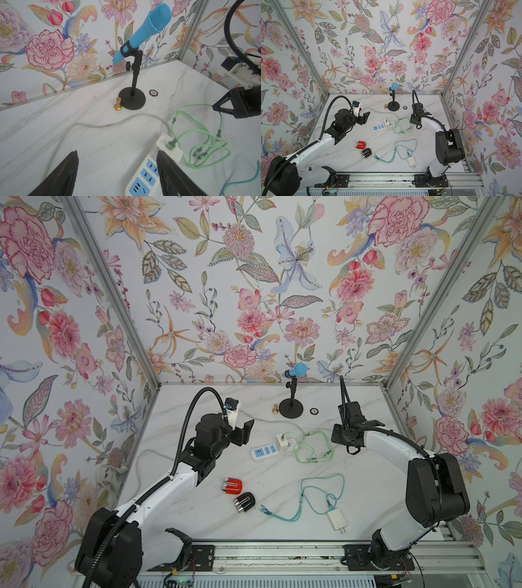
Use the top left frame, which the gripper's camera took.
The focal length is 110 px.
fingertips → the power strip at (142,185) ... 20.6 cm
